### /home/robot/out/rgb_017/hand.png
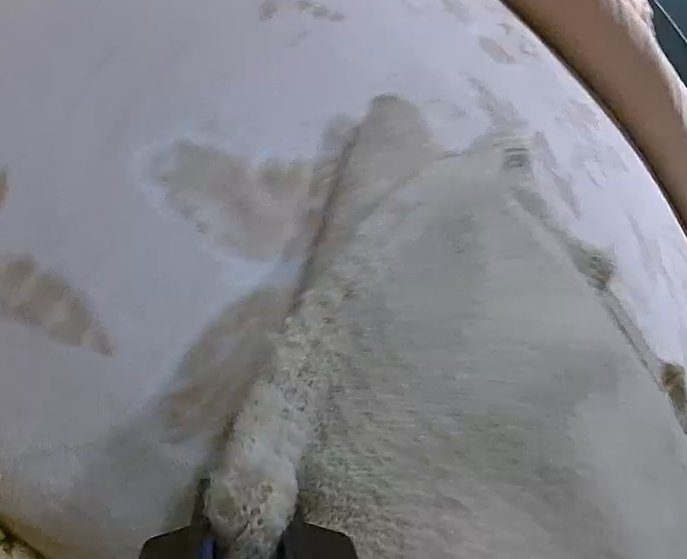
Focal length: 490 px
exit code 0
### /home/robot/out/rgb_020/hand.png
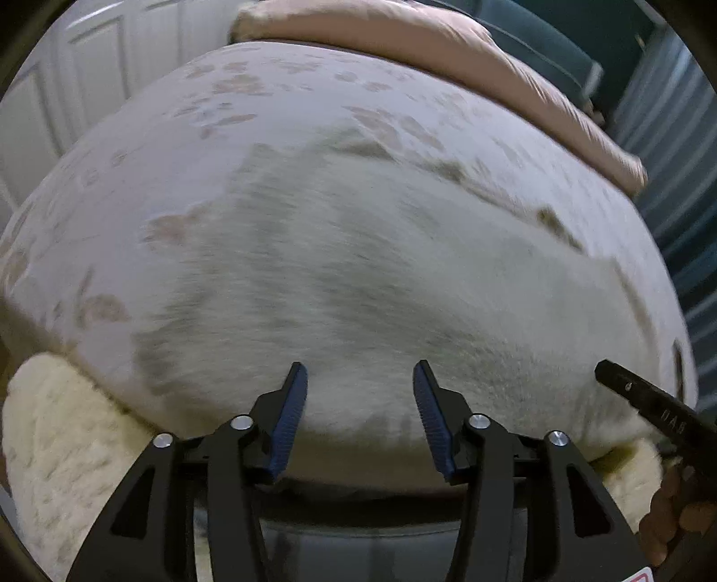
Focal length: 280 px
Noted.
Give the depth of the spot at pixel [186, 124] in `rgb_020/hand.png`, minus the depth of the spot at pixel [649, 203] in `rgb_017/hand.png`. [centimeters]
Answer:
-39.0 centimeters
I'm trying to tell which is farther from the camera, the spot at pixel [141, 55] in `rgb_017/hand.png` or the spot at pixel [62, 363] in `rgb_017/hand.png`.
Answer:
The spot at pixel [141, 55] in `rgb_017/hand.png`
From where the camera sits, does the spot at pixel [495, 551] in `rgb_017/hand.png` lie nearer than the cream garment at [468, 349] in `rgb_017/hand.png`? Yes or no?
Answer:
Yes
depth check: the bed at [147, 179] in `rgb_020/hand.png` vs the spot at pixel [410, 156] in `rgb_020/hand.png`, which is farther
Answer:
The spot at pixel [410, 156] in `rgb_020/hand.png`
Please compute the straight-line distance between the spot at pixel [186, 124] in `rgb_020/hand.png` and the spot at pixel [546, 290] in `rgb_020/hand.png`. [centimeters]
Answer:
41.5 centimeters
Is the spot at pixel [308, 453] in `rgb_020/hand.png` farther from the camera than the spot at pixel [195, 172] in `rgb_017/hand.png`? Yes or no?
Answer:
No
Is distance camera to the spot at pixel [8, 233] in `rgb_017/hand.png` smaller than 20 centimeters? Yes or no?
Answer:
Yes
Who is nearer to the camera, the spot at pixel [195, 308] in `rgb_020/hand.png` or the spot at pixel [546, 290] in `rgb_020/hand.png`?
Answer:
The spot at pixel [195, 308] in `rgb_020/hand.png`
